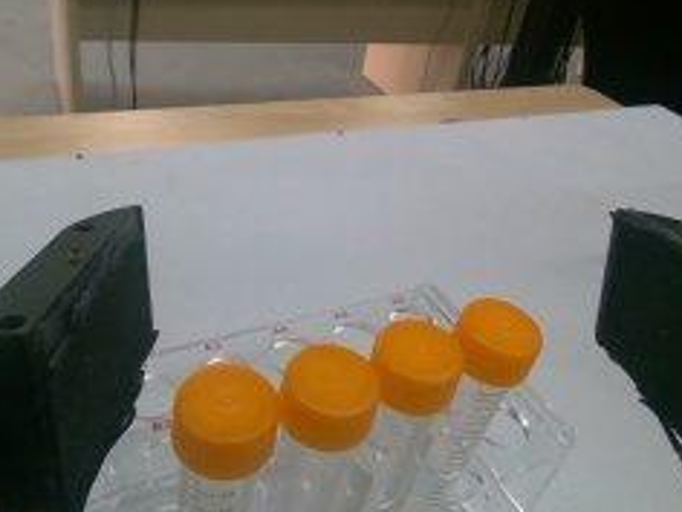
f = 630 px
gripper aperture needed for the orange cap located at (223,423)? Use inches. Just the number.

0.8

